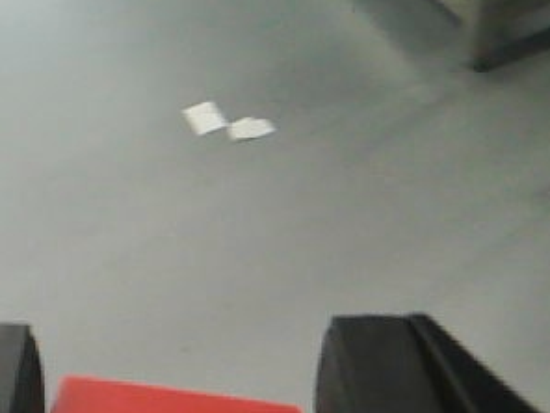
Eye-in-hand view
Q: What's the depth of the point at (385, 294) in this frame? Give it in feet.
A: About 4.2 ft
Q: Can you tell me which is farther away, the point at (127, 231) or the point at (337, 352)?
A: The point at (127, 231)
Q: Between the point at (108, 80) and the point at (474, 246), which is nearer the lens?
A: The point at (474, 246)
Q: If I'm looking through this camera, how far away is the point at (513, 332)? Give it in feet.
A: About 4.0 ft
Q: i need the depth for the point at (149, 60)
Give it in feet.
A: About 5.2 ft
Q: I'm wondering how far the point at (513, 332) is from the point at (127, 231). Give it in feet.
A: About 1.8 ft
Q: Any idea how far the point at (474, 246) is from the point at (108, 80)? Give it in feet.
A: About 2.2 ft
